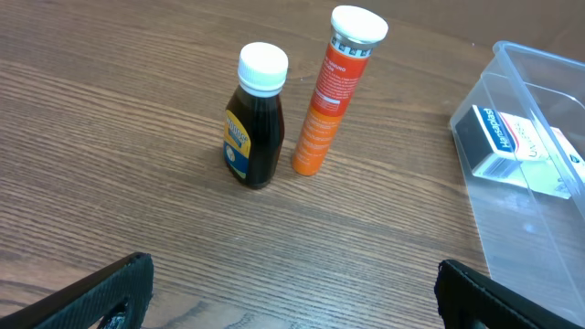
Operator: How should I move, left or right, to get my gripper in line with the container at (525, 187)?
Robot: right
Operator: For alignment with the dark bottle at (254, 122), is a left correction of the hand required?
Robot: yes
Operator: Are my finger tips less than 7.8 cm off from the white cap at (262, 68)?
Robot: no
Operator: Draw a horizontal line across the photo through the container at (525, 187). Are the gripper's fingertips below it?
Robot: yes
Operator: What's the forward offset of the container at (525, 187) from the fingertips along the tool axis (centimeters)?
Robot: about 13 cm
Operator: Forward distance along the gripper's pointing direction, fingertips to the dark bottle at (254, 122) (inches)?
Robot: about 5 in
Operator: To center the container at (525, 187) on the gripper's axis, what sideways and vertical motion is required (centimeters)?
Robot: right: 18 cm; down: 4 cm
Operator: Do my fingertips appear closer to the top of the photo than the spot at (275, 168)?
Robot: no
